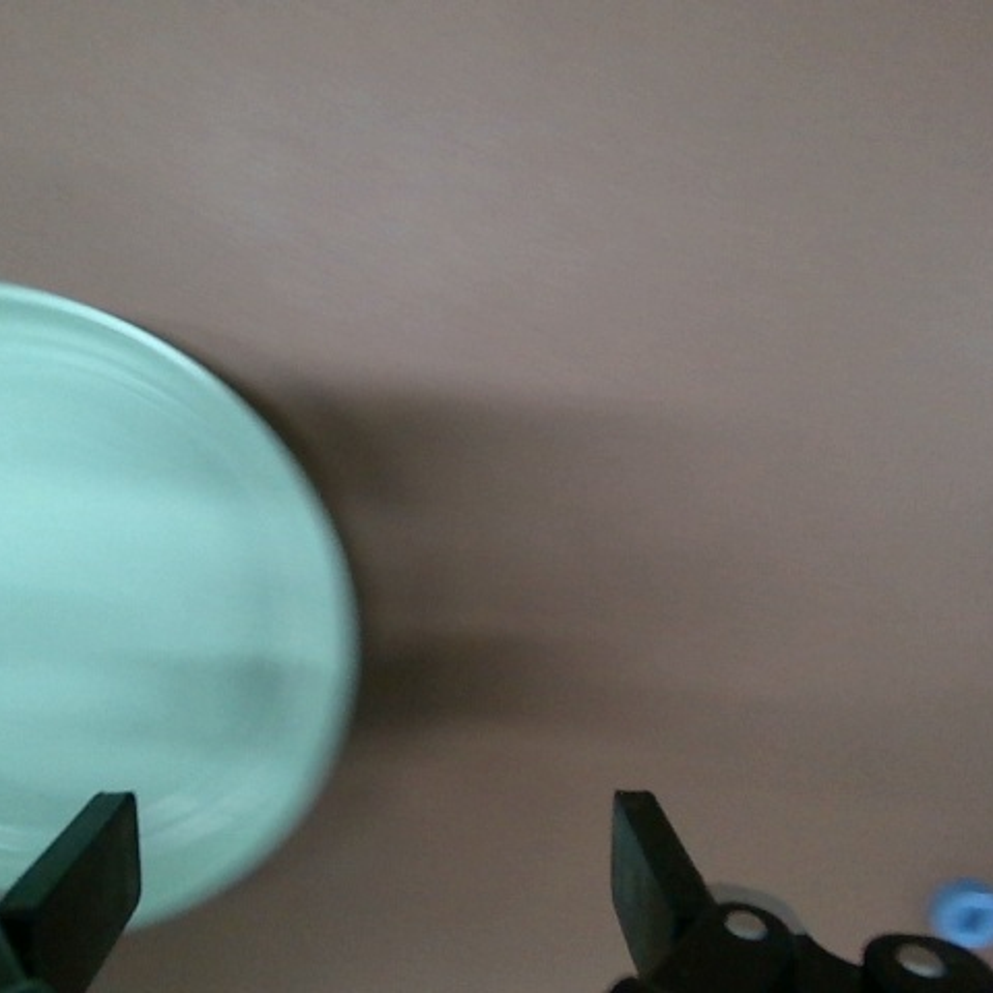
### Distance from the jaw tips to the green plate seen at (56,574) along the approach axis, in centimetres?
8.4 centimetres

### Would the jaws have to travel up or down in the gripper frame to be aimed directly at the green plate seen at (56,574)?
up

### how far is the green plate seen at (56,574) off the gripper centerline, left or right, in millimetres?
104 millimetres left

